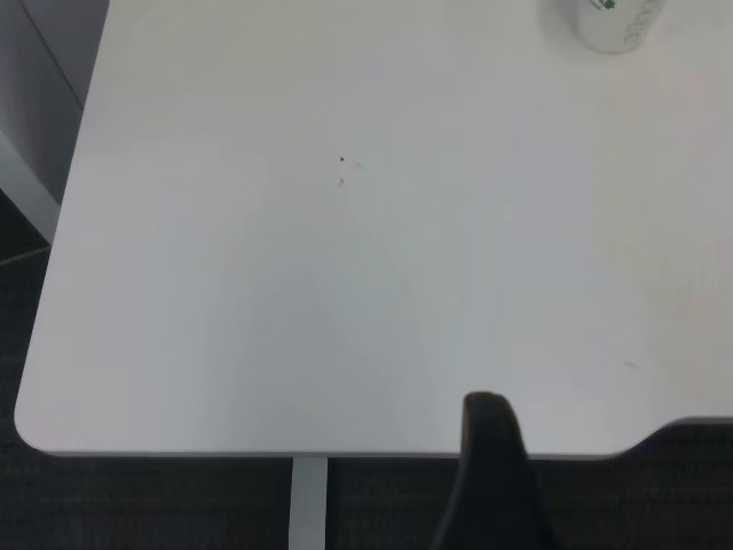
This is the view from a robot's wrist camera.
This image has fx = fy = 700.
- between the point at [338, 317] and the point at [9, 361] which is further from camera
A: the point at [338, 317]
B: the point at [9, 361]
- B: the point at [9, 361]
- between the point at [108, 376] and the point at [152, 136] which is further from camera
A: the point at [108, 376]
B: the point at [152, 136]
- B: the point at [152, 136]
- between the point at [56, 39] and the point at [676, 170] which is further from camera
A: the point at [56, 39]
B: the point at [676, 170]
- A: the point at [56, 39]
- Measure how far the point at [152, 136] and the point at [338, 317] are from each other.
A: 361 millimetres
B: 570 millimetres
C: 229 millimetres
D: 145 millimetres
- C: 229 millimetres
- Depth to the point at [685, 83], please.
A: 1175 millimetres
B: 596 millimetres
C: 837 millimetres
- B: 596 millimetres
